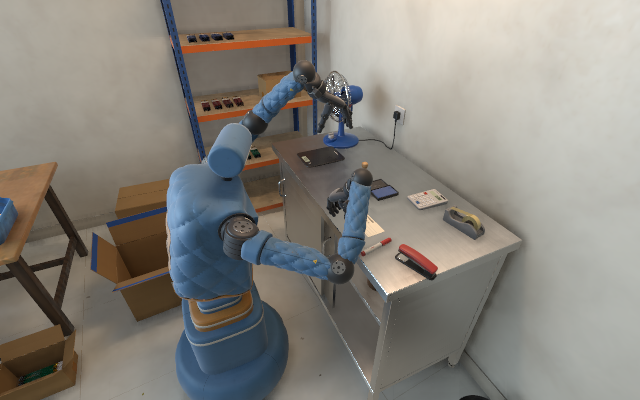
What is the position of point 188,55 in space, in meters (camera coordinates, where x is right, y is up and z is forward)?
(-0.942, 1.035, 2.322)

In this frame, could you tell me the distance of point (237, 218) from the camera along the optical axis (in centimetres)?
103.7

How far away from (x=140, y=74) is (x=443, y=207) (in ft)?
7.159

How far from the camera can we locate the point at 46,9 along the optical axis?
1899mm

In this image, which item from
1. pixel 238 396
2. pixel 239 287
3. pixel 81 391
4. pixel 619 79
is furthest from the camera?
pixel 81 391

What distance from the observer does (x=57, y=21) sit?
6.381 ft

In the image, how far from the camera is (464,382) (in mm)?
1661

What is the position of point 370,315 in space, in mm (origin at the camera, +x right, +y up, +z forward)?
(273, -625, 1755)

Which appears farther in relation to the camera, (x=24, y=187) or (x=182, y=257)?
(x=24, y=187)

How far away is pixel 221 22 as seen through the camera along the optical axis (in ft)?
7.542

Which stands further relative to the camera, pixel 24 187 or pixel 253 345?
pixel 24 187

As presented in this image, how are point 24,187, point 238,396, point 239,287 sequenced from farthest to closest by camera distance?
point 24,187, point 238,396, point 239,287

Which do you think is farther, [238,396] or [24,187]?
[24,187]

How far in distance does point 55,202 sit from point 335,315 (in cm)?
195.2

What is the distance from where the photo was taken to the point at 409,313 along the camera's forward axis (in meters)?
1.173

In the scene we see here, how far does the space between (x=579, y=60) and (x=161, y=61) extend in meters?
2.361

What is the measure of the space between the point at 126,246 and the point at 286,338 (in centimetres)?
117.2

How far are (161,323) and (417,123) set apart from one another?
1851mm

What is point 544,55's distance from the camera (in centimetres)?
99.9

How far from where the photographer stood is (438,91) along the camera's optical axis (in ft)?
4.696

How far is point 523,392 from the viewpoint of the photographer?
1.403 meters

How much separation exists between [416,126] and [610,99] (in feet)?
2.662

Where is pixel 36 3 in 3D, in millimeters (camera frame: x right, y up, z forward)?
(-1634, 1133, 1869)
